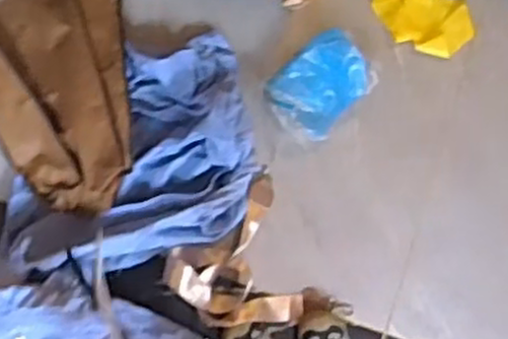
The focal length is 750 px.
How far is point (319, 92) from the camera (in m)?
1.163
